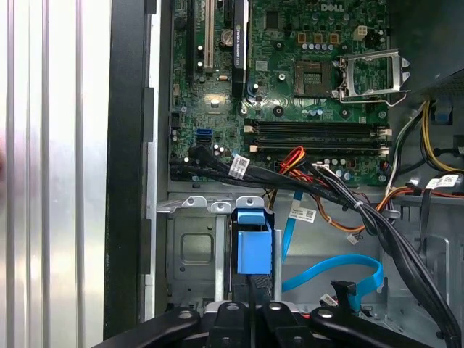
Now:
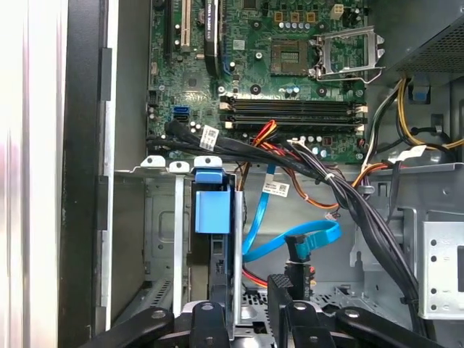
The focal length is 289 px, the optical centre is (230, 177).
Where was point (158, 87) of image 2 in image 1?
[180, 108]
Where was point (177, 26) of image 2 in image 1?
[200, 47]
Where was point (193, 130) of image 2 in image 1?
[216, 153]
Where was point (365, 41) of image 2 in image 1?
[388, 62]
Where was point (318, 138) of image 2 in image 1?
[342, 160]
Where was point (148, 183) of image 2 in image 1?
hidden
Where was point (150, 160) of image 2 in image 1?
[191, 201]
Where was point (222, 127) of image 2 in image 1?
[246, 149]
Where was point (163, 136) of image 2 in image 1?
[186, 159]
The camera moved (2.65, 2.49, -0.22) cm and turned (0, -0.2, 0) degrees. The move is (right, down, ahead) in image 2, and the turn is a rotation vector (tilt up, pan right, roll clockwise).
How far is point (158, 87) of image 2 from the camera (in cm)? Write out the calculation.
Same point in image 1: (180, 108)
Lens distortion: small
Corrected for the turn = (180, 108) rotated by (0, 0.2, 0) degrees = (181, 108)
Disparity in x = 181 − 158 = 23 px
Pixels from centre = 181 − 230 = -49 px
Depth = (focal length × move right − pixels from centre × move ahead) / disparity = (289 × 2.65 − (-49) × (-0.22)) / 23 = (765.85 − 10.78) / 23 = 755.07 / 23 = 32.8 cm
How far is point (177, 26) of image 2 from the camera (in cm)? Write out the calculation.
Same point in image 1: (200, 47)
Lens distortion: small
Corrected for the turn = (200, 47) rotated by (0, 0.2, 0) degrees = (201, 47)
Disparity in x = 201 − 177 = 24 px
Pixels from centre = 201 − 230 = -29 px
Depth = (focal length × move right − pixels from centre × move ahead) / disparity = (289 × 2.65 − (-29) × (-0.22)) / 24 = (765.85 − 6.38) / 24 = 759.47 / 24 = 31.6 cm
